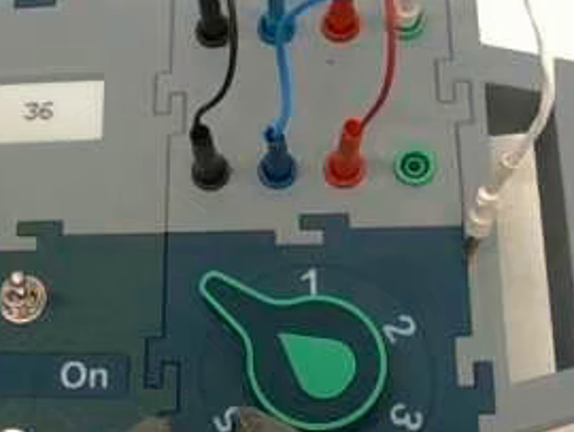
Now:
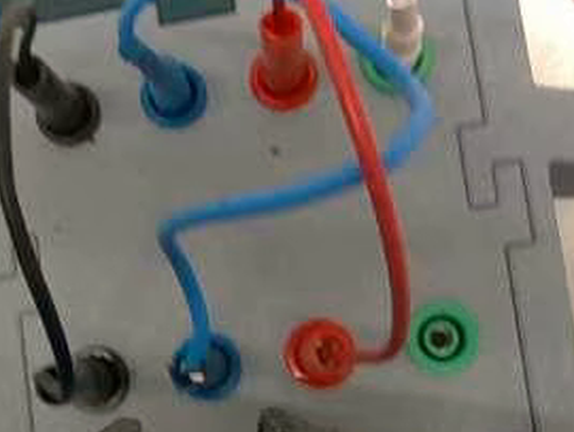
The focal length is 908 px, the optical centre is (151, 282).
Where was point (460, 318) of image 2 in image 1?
[427, 156]
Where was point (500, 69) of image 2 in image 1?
[463, 32]
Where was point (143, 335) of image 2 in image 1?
[243, 155]
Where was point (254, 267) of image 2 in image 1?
[310, 121]
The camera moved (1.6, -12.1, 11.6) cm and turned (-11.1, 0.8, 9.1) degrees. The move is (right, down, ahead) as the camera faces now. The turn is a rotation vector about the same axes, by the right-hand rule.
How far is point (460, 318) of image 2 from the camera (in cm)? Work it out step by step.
In image 1: (427, 156)
Lens distortion: small
Without the rotation = (427, 156) rotated by (11.1, -0.8, -9.1) degrees = (388, -73)
Shift in y = -73 - 318 = -391 px
Pixels from centre = -73 - 282 = -355 px
Depth = (focal length * move down - pixels from centre * move ahead) / shift = (908 * (-12.1) - (-355) * 11.6) / (-391) = (-10986.8 - (-4118)) / (-391) = -6868.8 / (-391) = 17.6 cm
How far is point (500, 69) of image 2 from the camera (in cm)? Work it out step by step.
In image 1: (463, 32)
Lens distortion: small
Without the rotation = (463, 32) rotated by (11.1, -0.8, -9.1) degrees = (413, -219)
Shift in y = -219 - 69 = -288 px
Pixels from centre = -219 - 282 = -501 px
Depth = (focal length * move down - pixels from centre * move ahead) / shift = (908 * (-12.1) - (-501) * 11.6) / (-288) = (-10986.8 - (-5811.6)) / (-288) = -5175.2 / (-288) = 18.0 cm
